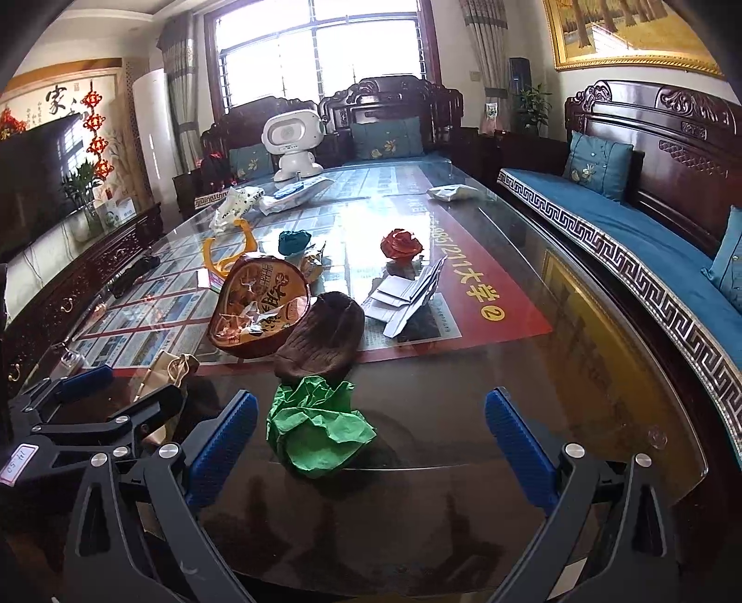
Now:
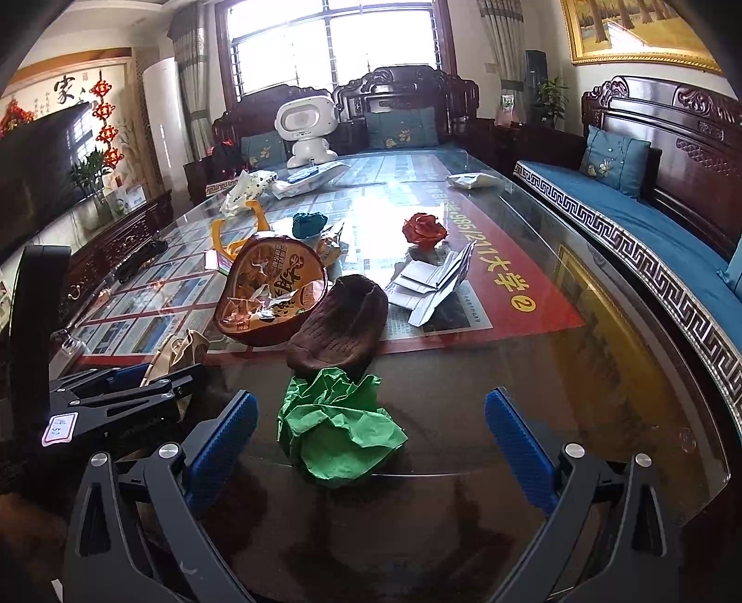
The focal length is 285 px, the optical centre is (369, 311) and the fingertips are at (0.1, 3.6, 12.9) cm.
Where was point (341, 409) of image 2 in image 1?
[320, 411]
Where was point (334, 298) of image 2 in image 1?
[316, 313]
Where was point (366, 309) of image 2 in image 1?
[344, 322]
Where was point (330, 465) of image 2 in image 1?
[311, 459]
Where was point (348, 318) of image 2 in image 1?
[329, 331]
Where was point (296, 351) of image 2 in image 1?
[282, 362]
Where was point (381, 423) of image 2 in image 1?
[354, 422]
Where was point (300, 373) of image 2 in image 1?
[286, 381]
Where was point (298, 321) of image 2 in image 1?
[284, 335]
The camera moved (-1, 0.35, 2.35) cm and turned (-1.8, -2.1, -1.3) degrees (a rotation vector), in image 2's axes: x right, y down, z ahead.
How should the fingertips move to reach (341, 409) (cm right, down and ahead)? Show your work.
Match in image 1: (320, 411)
Lens distortion: too large to triangulate
Depth by eye ≈ 13.6 cm
Right of the camera ≈ -1.4 cm
Down from the camera ≈ 4.9 cm
Offset = (right, down, depth) - fingertips = (-1.4, 4.9, 13.6) - (0.1, 3.6, 12.9) = (-1.5, 1.3, 0.7) cm
Is that point where the fingertips would close? maybe
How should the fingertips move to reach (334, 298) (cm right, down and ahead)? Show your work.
Match in image 1: (316, 313)
Lens distortion: small
Corrected for the turn = (316, 313) rotated by (1.8, 2.1, 1.3) degrees = (327, 303)
Disparity in x = 327 - 334 = -7 px, too small to triangulate
Depth by eye ≈ 22.7 cm
Right of the camera = (x - centre x) × depth / focal length = (334 - 369) × 22.7 / 285 = -2.8 cm
Down from the camera = (y - centre y) × depth / focal length = (298 - 311) × 22.7 / 285 = -1.0 cm
Offset = (right, down, depth) - fingertips = (-2.8, -1.0, 22.7) - (0.1, 3.6, 12.9) = (-2.9, -4.6, 9.8) cm
Is that point where the fingertips would close? no
